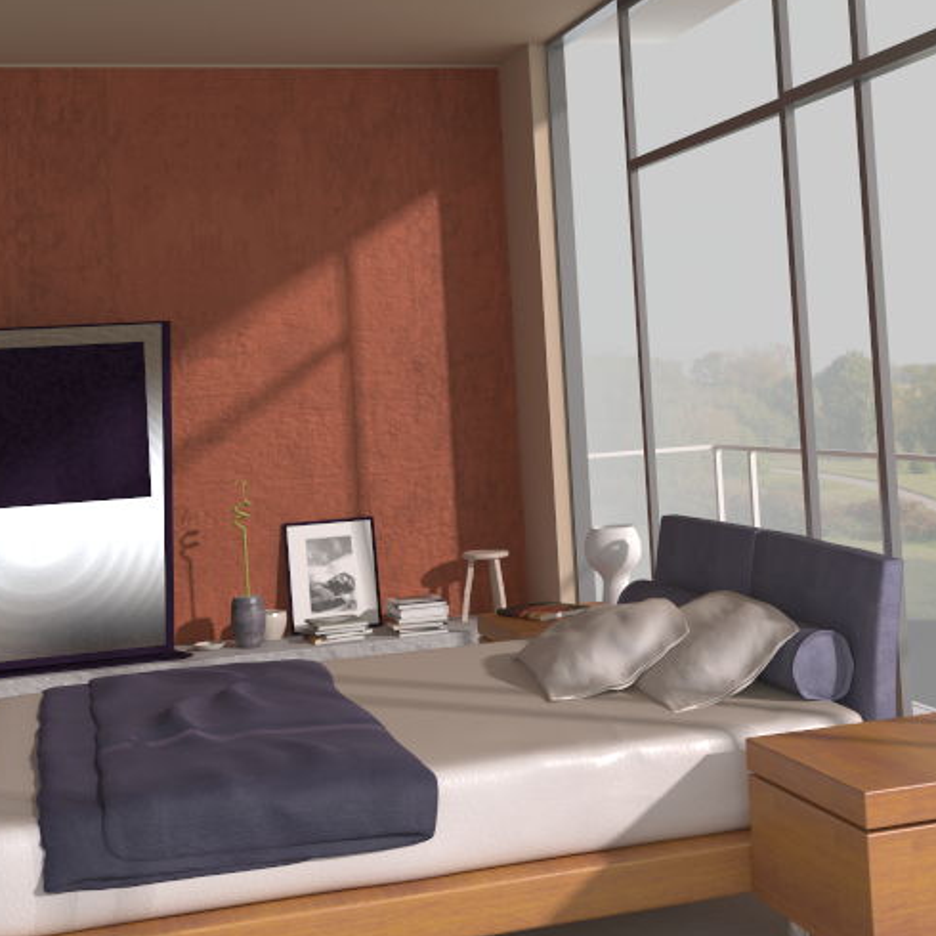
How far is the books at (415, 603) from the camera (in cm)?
835.7
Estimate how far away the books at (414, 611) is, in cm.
835.0
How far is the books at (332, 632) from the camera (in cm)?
825.5
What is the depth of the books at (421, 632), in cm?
834.5
